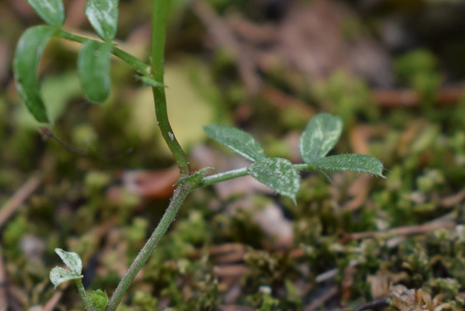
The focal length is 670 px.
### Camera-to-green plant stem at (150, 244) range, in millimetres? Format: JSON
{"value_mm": 97}

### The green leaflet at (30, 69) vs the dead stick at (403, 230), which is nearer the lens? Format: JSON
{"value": "green leaflet"}

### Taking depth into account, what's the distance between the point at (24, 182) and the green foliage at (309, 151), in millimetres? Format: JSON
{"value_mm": 70}

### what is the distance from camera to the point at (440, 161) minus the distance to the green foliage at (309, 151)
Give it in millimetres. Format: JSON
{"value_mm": 34}

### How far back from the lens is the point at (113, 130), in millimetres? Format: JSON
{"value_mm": 154}

